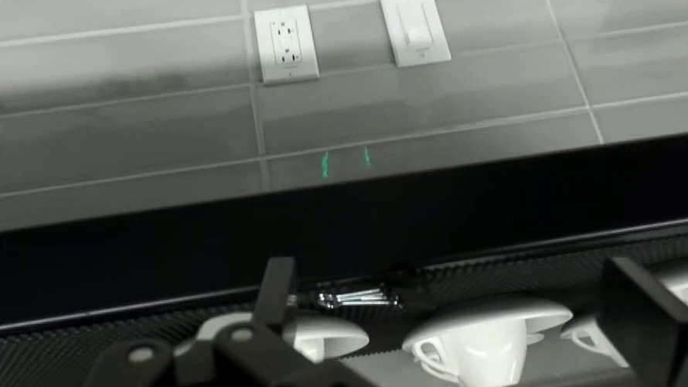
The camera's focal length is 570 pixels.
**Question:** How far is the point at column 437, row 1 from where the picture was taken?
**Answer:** About 0.806 meters.

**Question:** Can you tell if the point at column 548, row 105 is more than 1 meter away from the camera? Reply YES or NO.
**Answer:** NO.

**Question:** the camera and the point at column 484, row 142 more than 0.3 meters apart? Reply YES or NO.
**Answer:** YES.

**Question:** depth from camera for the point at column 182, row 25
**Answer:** About 0.775 meters.

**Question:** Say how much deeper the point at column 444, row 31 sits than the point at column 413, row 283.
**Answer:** About 0.497 meters.

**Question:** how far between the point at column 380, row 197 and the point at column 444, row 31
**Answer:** About 0.567 meters.

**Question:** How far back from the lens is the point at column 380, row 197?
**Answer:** About 0.278 meters.

